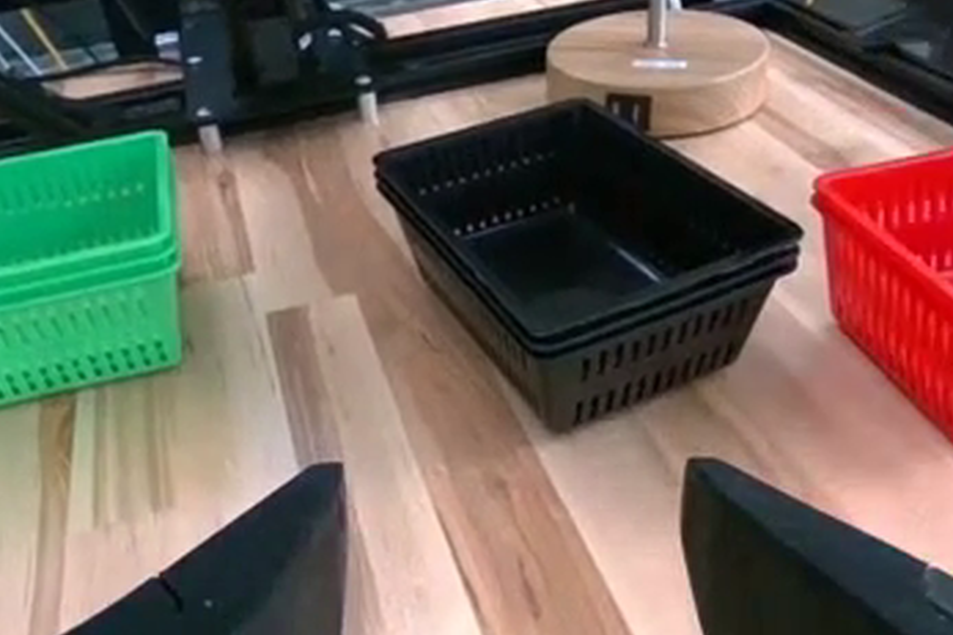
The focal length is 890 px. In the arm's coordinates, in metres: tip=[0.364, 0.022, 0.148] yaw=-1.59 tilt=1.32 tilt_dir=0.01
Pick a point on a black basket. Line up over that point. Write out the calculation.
Black basket: pixel (589, 262)
Going straight down, the gripper lands: below the image
Error right in the image ≈ 0.044 m
Error up in the image ≈ 0.285 m
Image right, in the arm's axes = (cos(yaw), sin(yaw)) = (cos(-1.59), sin(-1.59)) = (-0.019, -1.000)
Image up, in the arm's axes = (-sin(yaw), cos(yaw)) = (1.000, -0.019)
Move = error right × image right + error up × image up = 0.044 × (-0.019, -1.000) + 0.285 × (1.000, -0.019) = (0.284, -0.049) m
New position = tip + move = (0.364, 0.022) + (0.284, -0.049) = (0.648, -0.027) m
Distance to move = √(0.284² + (-0.049)²) = 0.288 m
Lined up before the move (within 0.02 m)? 0.288 ≥ 0.02, so no
